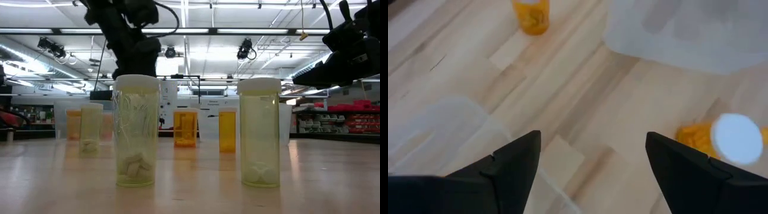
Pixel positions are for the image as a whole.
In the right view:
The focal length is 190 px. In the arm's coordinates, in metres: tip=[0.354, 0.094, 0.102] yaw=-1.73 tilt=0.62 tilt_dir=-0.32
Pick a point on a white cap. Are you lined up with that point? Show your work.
White cap: pixel (732, 140)
Where the gripper would land if lowered straight down: (578, 151)
Gap right in the image ≈ 0.128 m
Gap up in the image ≈ 0.007 m
Image right, in the arm's axes = (cos(yaw), sin(yaw)) = (cos(-1.73), sin(-1.73)) = (-0.159, -0.987)
Image up, in the arm's axes = (-sin(yaw), cos(yaw)) = (0.987, -0.159)
Move = gap right × image right + gap up × image up = 0.128 × (-0.159, -0.987) + 0.007 × (0.987, -0.159) = (-0.013, -0.127) m
Goal = tip + move = (0.354, 0.094) + (-0.013, -0.127) = (0.341, -0.033) m
Length of the move = √((-0.013)² + (-0.127)²) = 0.128 m
Lined up (within 0.02 m)? 0.128 ≥ 0.02, so no
